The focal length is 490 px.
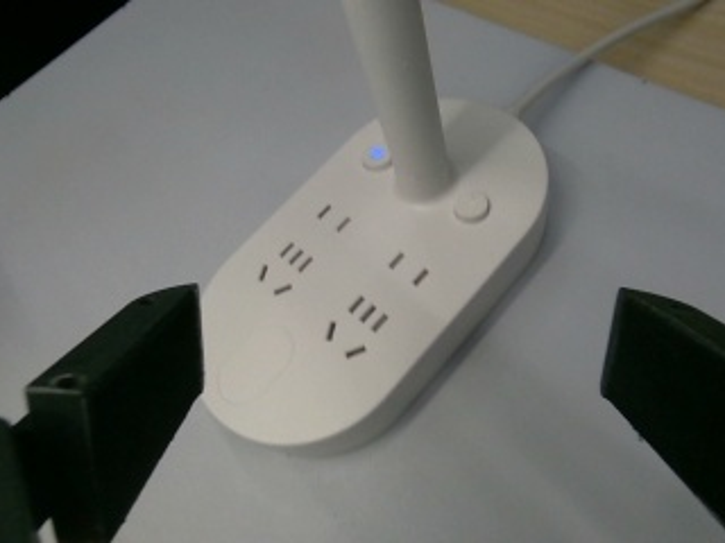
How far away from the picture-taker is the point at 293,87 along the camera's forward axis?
31.6cm

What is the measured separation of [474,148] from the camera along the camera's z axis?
0.712 feet

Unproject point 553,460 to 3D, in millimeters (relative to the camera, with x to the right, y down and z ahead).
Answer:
(69, 68, 178)

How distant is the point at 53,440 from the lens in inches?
2.38

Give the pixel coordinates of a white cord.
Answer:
(587, 55)

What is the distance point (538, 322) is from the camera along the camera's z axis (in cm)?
20.4

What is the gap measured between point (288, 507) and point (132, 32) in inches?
15.81

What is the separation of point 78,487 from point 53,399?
12 mm

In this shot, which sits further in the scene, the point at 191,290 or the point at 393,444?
the point at 393,444

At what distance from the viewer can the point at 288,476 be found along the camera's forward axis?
0.661ft

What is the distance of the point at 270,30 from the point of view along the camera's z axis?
35.3cm

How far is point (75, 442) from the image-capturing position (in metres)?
0.061

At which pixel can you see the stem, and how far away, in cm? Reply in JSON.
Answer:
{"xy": [406, 91], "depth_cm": 15.9}

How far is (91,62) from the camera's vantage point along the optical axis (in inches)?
16.00

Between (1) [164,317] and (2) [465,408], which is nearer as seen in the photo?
(1) [164,317]

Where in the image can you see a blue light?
[377,157]

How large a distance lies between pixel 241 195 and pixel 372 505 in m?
0.180

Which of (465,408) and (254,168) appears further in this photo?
(254,168)

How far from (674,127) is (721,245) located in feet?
0.211

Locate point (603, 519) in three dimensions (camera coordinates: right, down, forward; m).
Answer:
(0.081, 0.083, 0.166)
